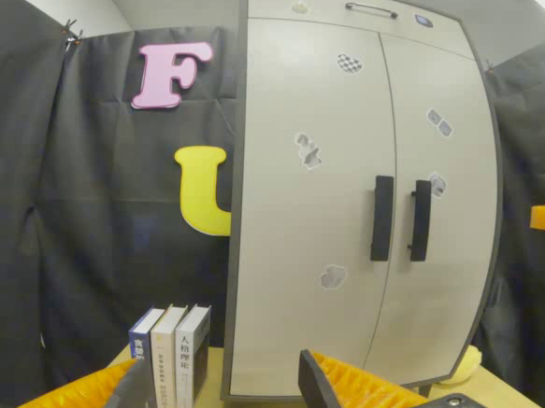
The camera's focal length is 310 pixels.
Question: Is point <69, 290> further away from the camera than point <291, 378>? Write 1 for yes and 0 for no.
Answer: 1

Question: For this image, is the camera closer to point <108, 316> or not, when compared with point <282, 321>? Write 1 for yes and 0 for no.
Answer: 0

Question: What's the camera's distance to point <373, 364>? No need to be exact.
Answer: ~472 mm

Question: How far off is point <312, 210> from whoever took this picture? No need to be exact.
Answer: ~469 mm

Question: Point <406, 224> — depth? No need to be exact.
Answer: ~476 mm

Question: I need the actual distance from point <312, 210> to point <291, 378>, not the on-screen one. No need to be exact.
Answer: ~351 mm

Question: Can you estimate how far point <373, 364> is from point <108, 316>? No need to be exact.
Answer: ~864 mm

